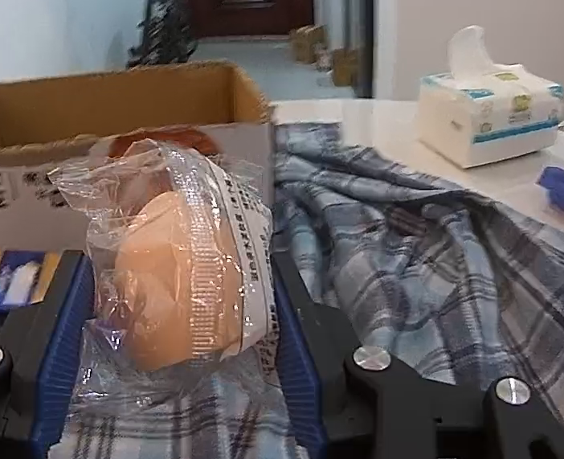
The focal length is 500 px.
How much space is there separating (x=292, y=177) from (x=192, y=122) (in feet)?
0.298

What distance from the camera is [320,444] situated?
0.241 ft

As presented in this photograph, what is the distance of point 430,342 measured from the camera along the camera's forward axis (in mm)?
237

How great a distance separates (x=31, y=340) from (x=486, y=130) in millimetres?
412

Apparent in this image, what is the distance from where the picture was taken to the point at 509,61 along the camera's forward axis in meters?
1.479

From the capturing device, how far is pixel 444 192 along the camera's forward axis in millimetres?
314

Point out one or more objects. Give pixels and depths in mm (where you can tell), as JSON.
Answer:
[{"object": "clear plastic bag", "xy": [173, 284]}, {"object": "open cardboard box", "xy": [109, 103], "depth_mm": 359}, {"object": "tissue pack", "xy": [487, 115], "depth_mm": 401}]

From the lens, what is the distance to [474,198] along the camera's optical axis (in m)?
0.303

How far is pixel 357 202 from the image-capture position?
1.105ft

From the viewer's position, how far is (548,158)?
1.446ft

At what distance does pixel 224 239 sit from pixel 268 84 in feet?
9.798

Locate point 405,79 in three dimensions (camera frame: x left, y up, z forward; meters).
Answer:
(-0.414, 0.464, 1.521)

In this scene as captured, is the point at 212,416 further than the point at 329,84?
No

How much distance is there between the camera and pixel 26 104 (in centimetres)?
34.4

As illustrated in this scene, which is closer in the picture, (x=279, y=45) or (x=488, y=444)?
(x=488, y=444)

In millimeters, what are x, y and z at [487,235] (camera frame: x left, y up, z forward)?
(-130, -8, 294)

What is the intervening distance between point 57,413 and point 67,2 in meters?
2.079

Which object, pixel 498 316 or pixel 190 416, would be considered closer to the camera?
pixel 190 416
